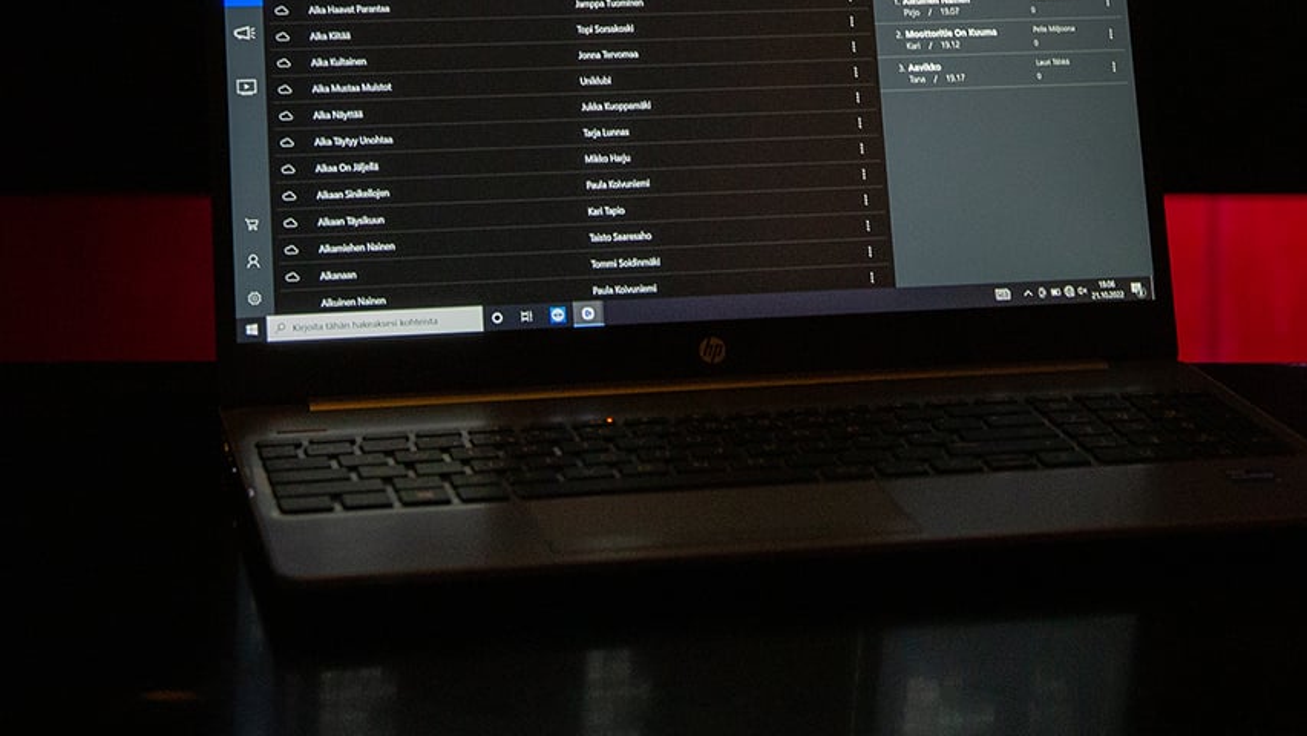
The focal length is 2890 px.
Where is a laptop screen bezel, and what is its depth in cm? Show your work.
Pixel: (723, 339)
Edge pixels: (222, 339), (1142, 111)
Size in pixels = sqrt((1142 - 222)**2 + (339 - 111)**2) = 948 px
Actual size ~ 34.6 cm
Depth = focal length * actual size / size in pixels = 2890 * 34.6 / 948 = 105.5 cm
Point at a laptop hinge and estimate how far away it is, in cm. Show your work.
Pixel: (699, 384)
Edge pixels: (307, 405), (1107, 367)
Size in pixels = sqrt((1107 - 307)**2 + (405 - 367)**2) = 801 px
Actual size ~ 29.0 cm
Depth = focal length * actual size / size in pixels = 2890 * 29.0 / 801 = 104.6 cm
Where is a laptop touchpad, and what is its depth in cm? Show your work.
Pixel: (720, 517)
Edge pixels: (537, 525), (904, 514)
Size in pixels = sqrt((904 - 537)**2 + (525 - 514)**2) = 367 px
Actual size ~ 11.5 cm
Depth = focal length * actual size / size in pixels = 2890 * 11.5 / 367 = 90.6 cm
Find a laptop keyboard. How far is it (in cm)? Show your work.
Pixel: (751, 451)
Edge pixels: (273, 474), (1272, 437)
Size in pixels = sqrt((1272 - 273)**2 + (474 - 437)**2) = 1000 px
Actual size ~ 33.2 cm
Depth = focal length * actual size / size in pixels = 2890 * 33.2 / 1000 = 95.9 cm
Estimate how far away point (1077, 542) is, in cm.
90.0
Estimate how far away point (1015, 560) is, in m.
0.91
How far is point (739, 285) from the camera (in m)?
1.06
